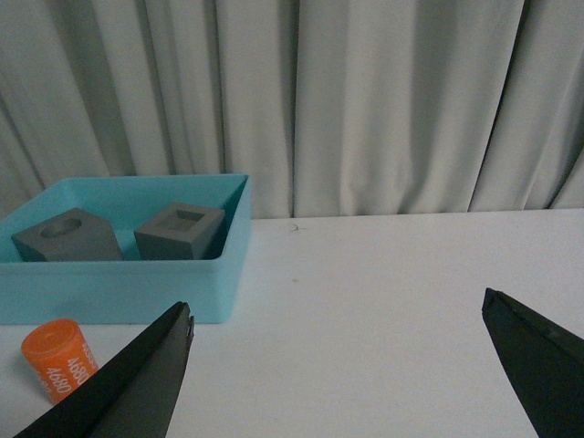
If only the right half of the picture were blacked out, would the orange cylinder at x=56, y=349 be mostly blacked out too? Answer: no
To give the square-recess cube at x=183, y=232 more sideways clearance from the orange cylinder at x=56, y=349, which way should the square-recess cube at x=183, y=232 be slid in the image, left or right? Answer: right
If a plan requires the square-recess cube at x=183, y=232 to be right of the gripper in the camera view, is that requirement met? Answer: no
